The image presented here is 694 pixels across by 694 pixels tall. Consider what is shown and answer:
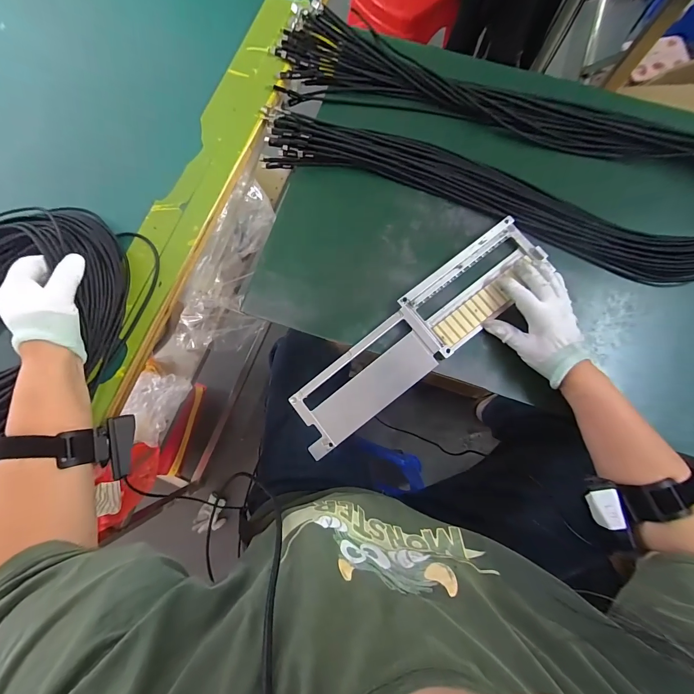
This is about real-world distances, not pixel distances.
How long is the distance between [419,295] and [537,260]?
167 millimetres

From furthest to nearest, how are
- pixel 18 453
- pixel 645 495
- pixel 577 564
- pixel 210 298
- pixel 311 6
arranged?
pixel 210 298, pixel 311 6, pixel 577 564, pixel 645 495, pixel 18 453

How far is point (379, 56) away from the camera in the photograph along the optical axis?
0.506m

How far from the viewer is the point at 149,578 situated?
0.247m

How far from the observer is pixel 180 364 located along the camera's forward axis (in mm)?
780

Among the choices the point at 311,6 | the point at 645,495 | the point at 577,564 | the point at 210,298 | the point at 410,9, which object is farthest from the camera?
the point at 410,9

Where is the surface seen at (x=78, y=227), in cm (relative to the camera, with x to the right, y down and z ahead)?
(-33.4, -14.8, 39.9)

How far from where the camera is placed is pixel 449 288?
0.442 metres

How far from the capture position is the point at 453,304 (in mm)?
437

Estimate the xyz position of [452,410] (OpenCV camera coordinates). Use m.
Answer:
(0.391, 0.237, 1.195)

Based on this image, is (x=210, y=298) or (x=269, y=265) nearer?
(x=269, y=265)

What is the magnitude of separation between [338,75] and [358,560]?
2.147 ft

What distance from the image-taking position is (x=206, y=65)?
584 millimetres

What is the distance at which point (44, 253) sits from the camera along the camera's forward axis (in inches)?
14.23

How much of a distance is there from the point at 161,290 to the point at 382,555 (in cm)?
42.1

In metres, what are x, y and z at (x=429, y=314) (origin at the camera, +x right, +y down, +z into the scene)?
(0.112, -0.044, 0.437)

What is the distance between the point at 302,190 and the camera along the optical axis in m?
0.463

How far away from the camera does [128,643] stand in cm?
19.2

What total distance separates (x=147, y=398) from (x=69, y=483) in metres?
0.400

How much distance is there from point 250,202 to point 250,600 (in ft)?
2.616

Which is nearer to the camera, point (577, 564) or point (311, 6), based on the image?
point (577, 564)

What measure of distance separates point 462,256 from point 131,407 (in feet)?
2.197

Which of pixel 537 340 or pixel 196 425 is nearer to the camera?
pixel 537 340
